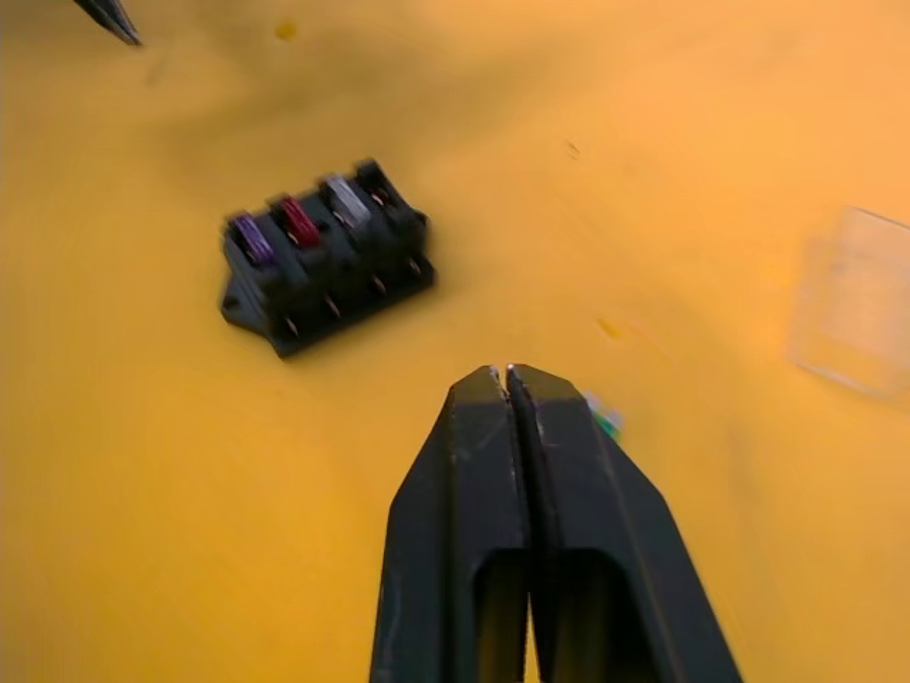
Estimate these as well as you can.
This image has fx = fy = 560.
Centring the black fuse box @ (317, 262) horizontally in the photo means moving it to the right.
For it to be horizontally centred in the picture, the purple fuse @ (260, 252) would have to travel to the right.
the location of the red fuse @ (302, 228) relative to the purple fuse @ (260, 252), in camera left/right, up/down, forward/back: 1.2 cm to the right, 0.9 cm up and 0.5 cm forward
